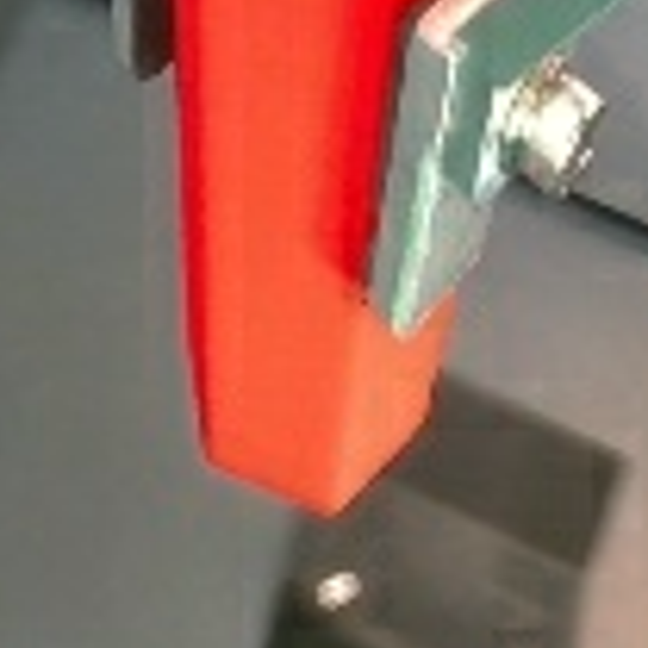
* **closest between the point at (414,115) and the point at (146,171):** The point at (414,115).
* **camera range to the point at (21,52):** 48.3 cm.
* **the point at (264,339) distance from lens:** 16.0 cm.
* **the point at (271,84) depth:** 12.8 cm.
